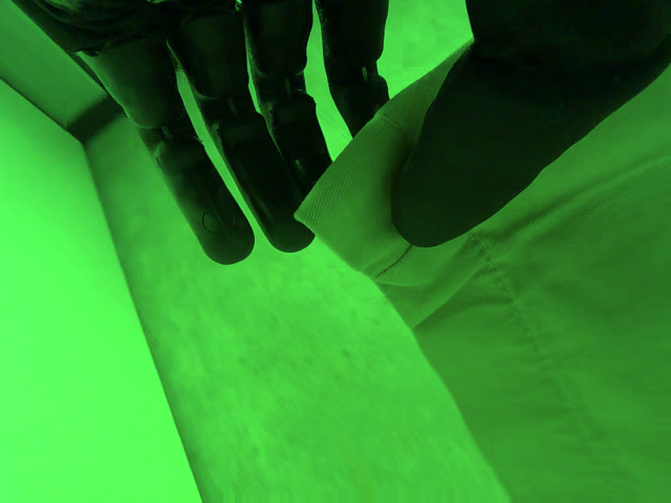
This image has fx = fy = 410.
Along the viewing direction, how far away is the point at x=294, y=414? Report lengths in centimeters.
61.5 cm.
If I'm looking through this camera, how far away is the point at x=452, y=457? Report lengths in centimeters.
51.5 cm.
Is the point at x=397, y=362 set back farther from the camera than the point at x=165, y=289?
No.
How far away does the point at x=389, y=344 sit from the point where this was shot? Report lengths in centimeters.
61.3 cm.
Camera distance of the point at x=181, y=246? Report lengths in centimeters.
87.0 cm.
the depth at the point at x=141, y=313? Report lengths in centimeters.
81.9 cm.
